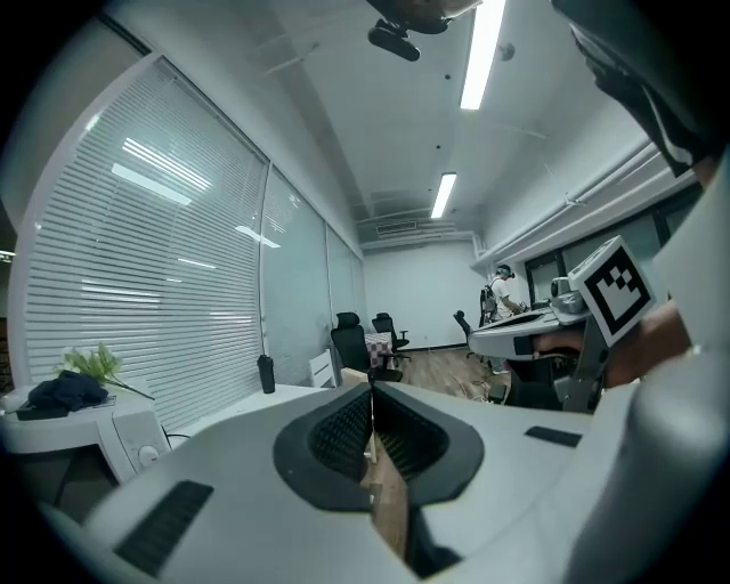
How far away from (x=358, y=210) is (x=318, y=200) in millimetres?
1720

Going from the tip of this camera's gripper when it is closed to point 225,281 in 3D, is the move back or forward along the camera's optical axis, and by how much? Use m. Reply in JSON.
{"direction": "forward", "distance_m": 0.622}

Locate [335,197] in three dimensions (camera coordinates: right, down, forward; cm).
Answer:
(-50.3, -154.2, 248.5)

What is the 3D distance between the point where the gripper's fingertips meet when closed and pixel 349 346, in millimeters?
1876

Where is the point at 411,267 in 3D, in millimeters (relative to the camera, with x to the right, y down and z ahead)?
(1064, -686, 4125)

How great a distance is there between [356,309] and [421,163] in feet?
8.896

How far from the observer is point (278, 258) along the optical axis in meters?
1.176

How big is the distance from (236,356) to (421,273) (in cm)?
398.5

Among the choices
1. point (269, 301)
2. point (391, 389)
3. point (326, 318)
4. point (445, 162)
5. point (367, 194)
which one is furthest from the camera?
point (367, 194)

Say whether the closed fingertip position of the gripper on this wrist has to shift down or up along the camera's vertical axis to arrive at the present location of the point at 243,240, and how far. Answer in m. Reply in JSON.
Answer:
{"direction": "up", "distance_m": 0.379}

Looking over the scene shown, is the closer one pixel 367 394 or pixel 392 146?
pixel 367 394

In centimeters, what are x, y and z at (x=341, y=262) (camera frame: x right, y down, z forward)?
(-40.2, -50.0, 260.5)

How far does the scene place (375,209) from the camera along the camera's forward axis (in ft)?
11.202

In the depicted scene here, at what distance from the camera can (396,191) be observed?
2894 millimetres

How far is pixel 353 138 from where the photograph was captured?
177.3 centimetres

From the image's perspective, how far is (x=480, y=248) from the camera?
362.9 cm

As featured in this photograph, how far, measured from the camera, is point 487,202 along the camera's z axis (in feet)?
9.967

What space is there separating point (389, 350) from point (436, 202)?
7.868 ft

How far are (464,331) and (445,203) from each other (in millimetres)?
2492

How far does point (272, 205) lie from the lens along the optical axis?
3.639 ft

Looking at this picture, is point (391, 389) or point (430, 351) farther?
point (430, 351)

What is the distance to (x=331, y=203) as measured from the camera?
228.5 centimetres

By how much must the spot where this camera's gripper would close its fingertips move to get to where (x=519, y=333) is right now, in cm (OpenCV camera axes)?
(13.3, -1.8, 1.8)

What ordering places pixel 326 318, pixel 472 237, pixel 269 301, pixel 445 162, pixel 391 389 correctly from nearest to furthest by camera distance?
pixel 391 389 < pixel 269 301 < pixel 326 318 < pixel 445 162 < pixel 472 237

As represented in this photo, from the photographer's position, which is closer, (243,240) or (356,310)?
(243,240)

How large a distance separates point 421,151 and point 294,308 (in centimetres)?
266.9

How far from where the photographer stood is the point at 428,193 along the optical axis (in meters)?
2.949
